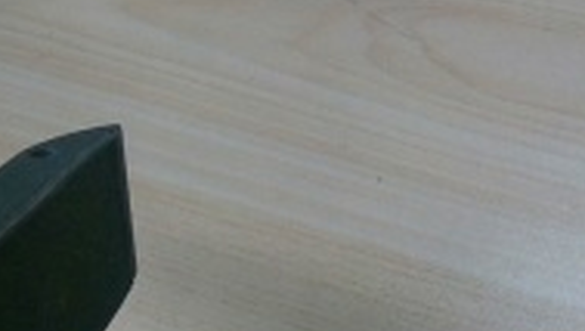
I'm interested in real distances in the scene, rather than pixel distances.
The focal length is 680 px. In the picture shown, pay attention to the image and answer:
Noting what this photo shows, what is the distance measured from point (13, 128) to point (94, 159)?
16.3 cm

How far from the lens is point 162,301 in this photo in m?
0.184

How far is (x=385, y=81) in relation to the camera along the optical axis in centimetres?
22.1

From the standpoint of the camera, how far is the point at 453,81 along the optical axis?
21.6 cm

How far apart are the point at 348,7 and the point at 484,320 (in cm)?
13.2

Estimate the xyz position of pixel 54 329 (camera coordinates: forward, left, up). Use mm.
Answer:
(81, 26, -18)

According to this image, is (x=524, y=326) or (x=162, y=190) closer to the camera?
(x=524, y=326)

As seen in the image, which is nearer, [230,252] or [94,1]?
[230,252]

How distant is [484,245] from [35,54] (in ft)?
0.582

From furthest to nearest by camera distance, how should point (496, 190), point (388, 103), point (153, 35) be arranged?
point (153, 35)
point (388, 103)
point (496, 190)

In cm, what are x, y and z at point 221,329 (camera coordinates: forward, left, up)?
(17.7, 1.7, -4.1)

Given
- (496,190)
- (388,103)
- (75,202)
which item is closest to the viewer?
(75,202)

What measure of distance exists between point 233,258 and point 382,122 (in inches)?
2.44

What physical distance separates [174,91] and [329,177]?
0.067 meters

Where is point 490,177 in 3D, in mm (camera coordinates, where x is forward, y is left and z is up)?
(190, -57, -4)

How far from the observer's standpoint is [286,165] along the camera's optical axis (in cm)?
20.6

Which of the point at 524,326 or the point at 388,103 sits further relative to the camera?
the point at 388,103

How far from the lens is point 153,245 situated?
0.643ft

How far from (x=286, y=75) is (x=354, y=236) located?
0.070 m

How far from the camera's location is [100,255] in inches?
3.52

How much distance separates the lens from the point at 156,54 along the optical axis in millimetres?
249

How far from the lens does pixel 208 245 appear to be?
19.3cm

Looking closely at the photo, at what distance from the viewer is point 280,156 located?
0.686 feet
